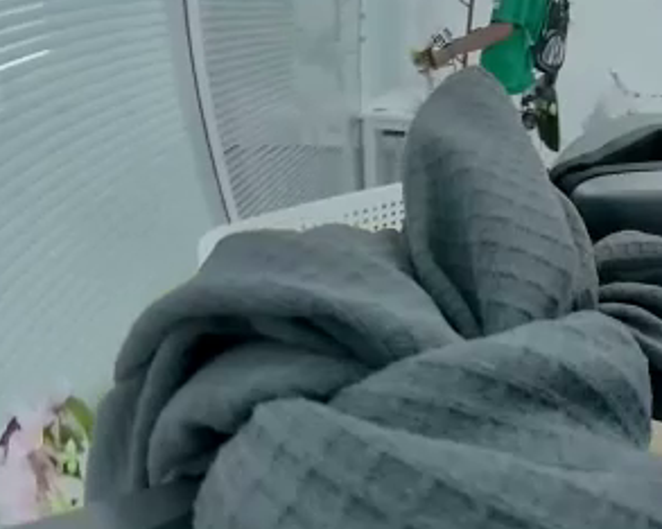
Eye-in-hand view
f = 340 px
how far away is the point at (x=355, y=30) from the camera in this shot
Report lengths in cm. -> 136.4 cm
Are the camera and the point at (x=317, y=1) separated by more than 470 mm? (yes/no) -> Yes
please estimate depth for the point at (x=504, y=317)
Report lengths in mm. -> 72 mm
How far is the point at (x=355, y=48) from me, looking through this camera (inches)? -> 55.8 in
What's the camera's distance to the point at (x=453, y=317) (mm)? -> 79 mm
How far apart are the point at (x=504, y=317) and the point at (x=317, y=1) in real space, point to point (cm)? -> 131.4 cm
